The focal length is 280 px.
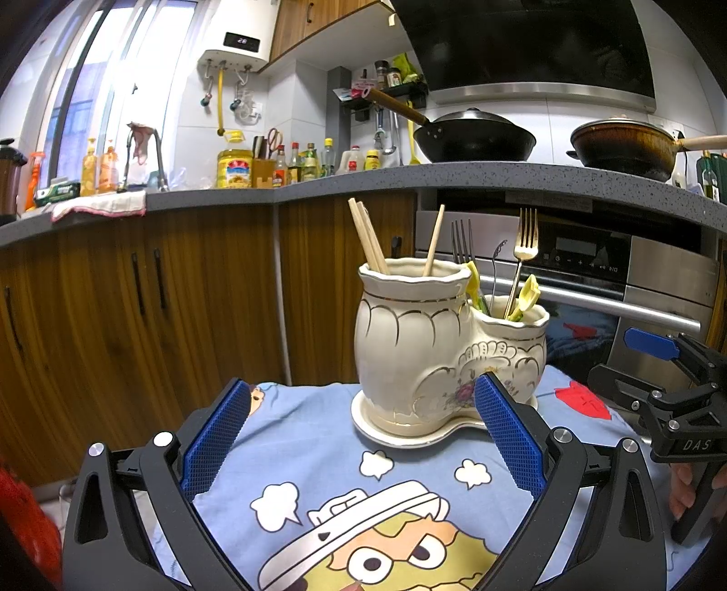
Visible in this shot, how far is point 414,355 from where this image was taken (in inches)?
6.99

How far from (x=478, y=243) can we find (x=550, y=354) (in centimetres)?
24.3

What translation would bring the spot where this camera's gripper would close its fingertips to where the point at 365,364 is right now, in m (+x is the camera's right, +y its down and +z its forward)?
(0.001, 0.012, 0.070)

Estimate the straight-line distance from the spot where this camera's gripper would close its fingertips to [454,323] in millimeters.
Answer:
81

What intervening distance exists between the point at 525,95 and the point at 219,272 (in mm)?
1165

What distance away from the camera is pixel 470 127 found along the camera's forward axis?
1.729 feet

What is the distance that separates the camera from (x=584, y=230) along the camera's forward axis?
31.6 centimetres

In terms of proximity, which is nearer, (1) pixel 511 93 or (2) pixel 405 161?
(1) pixel 511 93

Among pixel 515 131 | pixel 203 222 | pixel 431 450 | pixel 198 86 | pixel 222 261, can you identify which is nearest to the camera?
pixel 431 450

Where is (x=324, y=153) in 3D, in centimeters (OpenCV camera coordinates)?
(-17.2, -63.7, 109.2)

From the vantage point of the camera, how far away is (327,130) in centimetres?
118.6

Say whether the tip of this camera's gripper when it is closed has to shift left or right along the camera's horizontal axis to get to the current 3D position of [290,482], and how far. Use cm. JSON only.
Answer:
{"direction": "left", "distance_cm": 5.6}

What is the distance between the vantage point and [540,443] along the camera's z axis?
61 mm

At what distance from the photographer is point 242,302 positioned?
76.3 centimetres

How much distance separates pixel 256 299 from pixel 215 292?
0.137 m

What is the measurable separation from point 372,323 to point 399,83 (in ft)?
3.651

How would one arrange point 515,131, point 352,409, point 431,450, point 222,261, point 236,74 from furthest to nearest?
point 236,74, point 222,261, point 515,131, point 352,409, point 431,450

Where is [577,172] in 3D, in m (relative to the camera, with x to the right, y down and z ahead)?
(0.300, -0.181, 0.278)

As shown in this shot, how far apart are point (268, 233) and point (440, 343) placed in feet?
2.405

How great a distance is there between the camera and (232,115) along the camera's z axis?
1.024 meters

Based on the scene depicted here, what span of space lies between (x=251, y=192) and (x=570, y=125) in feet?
3.447

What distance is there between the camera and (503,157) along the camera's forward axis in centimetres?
57.5

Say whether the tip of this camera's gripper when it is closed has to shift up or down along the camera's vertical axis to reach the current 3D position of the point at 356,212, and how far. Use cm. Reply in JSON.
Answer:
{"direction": "up", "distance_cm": 10.8}

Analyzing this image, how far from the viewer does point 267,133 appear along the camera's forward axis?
45.34 inches

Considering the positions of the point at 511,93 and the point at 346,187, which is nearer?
the point at 346,187

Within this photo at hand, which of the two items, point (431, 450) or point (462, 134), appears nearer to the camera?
point (431, 450)

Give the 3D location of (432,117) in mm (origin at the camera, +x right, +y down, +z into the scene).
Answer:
(277, -742, 941)
